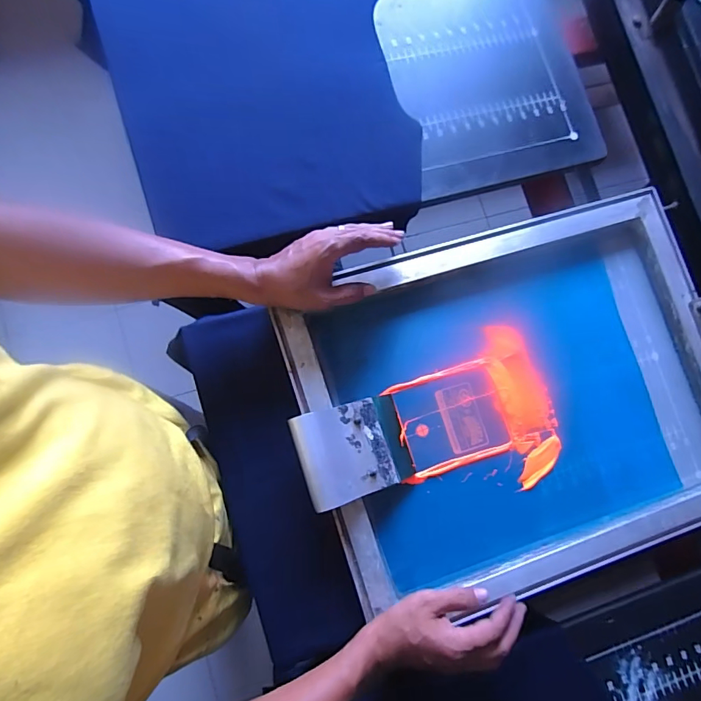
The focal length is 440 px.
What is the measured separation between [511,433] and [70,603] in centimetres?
43.9

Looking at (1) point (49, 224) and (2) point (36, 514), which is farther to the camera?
(1) point (49, 224)

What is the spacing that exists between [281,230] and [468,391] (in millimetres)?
303

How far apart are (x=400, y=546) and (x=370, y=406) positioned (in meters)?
0.165

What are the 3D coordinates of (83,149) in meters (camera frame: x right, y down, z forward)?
(-0.827, -0.621, 1.571)

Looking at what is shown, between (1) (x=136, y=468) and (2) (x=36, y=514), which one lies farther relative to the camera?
(1) (x=136, y=468)

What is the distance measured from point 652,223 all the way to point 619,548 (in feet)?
1.346

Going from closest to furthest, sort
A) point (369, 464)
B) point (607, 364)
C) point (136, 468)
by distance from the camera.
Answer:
1. point (136, 468)
2. point (369, 464)
3. point (607, 364)

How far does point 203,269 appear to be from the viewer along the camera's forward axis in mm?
451

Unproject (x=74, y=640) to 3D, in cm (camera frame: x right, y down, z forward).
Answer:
(-13.6, 14.6, 22.3)

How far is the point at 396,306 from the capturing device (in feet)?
1.782

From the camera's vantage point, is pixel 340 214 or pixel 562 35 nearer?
pixel 340 214

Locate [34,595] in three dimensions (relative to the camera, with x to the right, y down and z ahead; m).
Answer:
(-0.151, 0.120, 0.220)

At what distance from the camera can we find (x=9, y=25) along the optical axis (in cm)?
148.6

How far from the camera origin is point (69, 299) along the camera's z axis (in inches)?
17.42

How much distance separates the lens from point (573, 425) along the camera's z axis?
20.01 inches

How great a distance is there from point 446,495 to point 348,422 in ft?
0.486

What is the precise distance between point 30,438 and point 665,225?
692 mm

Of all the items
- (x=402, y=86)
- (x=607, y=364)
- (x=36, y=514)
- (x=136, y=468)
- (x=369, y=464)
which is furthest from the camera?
(x=402, y=86)

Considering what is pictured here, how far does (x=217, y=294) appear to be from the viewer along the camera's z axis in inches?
18.59

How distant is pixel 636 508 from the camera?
0.473 meters

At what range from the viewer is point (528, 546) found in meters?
0.478

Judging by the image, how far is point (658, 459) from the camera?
0.493 metres
